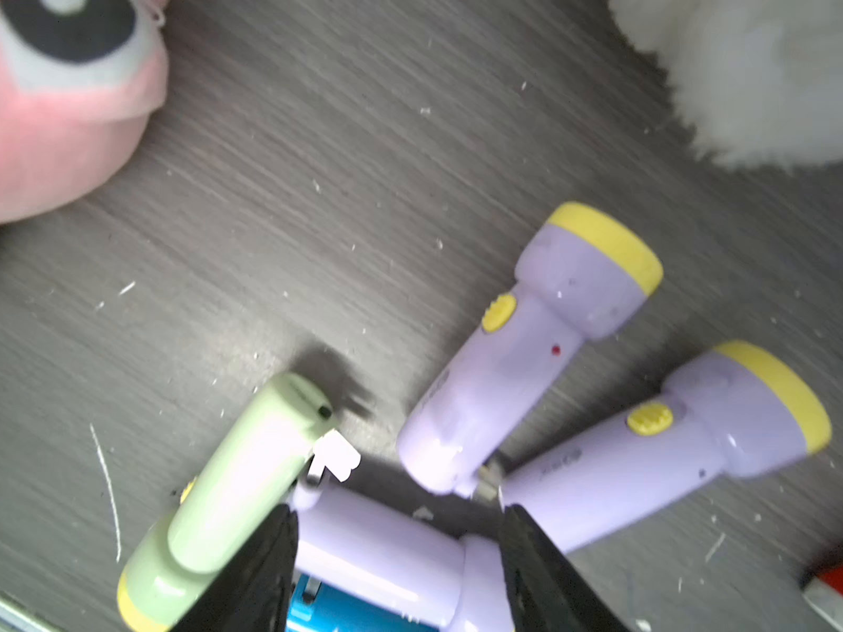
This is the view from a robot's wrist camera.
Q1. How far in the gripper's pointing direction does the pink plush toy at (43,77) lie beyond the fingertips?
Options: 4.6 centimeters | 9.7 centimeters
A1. 4.6 centimeters

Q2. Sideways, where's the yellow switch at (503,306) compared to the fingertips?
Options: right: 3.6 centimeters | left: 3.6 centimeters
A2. right: 3.6 centimeters

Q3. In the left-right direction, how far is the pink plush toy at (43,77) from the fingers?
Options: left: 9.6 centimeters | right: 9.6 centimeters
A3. left: 9.6 centimeters

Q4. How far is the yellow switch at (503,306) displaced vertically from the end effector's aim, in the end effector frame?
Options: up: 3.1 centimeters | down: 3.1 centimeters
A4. up: 3.1 centimeters

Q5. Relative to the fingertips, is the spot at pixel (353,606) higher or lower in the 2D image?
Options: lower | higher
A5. lower

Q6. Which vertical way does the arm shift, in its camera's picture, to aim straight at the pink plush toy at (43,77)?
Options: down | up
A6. up

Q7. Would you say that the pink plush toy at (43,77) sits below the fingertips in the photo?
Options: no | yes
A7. no

